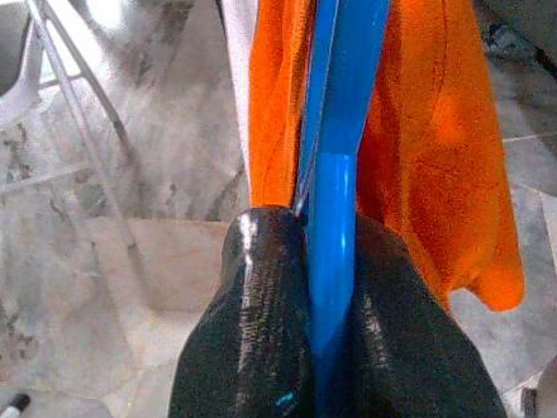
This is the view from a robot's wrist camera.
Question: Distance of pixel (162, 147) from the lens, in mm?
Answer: 1238mm

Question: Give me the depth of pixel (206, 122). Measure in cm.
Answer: 128.0cm

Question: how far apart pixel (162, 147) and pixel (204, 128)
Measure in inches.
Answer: 4.4in

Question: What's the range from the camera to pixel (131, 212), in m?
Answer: 1.120m

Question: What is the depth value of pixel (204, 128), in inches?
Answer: 49.8in

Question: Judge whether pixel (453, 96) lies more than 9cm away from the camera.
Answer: yep

